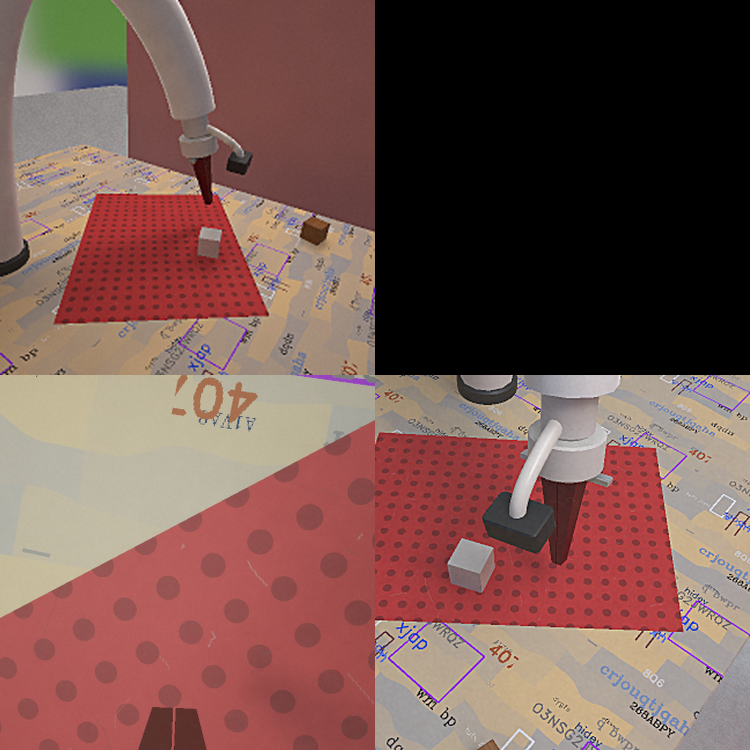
What's the camera depth reading for the spot at pixel (x=320, y=640)? 137 millimetres.
Give the depth of the spot at pixel (x=179, y=651) relative to the camera. 144 millimetres.
The spot at pixel (x=205, y=673) from the spot at pixel (x=320, y=640), distance? 46 millimetres.
If you measured straight from the spot at pixel (x=179, y=651) to the spot at pixel (x=370, y=562) with a ruler, what would you get? 79 millimetres.
Find the distance between the spot at pixel (x=11, y=674) and the camera. 153 millimetres.
Compute the depth of the spot at pixel (x=370, y=562) in camera coordinates. 133 millimetres.
What's the camera's distance to the spot at pixel (x=23, y=654)? 152 millimetres.
